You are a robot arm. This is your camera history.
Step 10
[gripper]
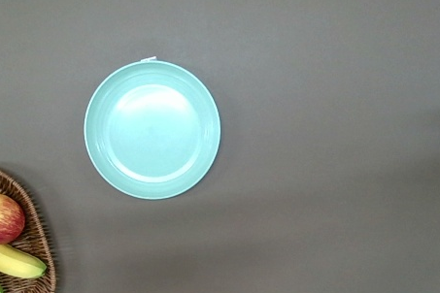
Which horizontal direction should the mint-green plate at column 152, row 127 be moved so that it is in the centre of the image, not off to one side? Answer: right
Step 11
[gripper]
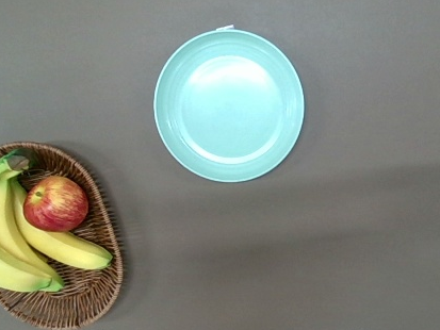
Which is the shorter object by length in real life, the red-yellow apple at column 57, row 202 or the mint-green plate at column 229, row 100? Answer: red-yellow apple
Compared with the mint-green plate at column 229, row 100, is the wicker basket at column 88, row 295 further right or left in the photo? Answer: left
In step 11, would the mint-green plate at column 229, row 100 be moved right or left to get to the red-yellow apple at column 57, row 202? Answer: left
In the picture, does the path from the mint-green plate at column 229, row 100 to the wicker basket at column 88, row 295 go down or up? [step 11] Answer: down
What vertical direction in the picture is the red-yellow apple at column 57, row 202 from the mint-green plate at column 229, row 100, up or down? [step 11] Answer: down
